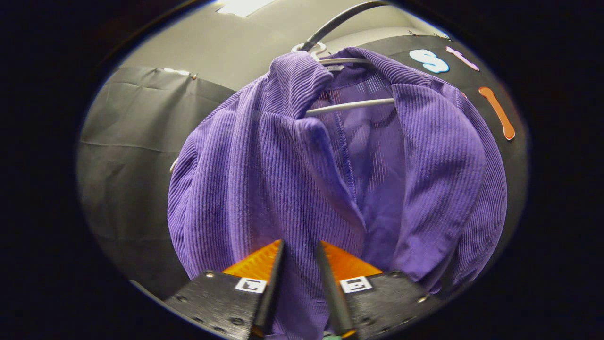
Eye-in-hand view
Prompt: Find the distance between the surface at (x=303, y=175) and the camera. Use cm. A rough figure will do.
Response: 13 centimeters

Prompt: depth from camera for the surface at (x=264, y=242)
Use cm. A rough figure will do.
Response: 11 centimeters

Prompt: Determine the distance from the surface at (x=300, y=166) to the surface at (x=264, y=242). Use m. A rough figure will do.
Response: 0.08 meters

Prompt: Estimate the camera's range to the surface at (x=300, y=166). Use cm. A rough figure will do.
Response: 13 centimeters

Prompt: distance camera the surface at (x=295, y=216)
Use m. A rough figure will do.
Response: 0.12 meters

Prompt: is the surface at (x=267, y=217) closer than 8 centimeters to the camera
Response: no

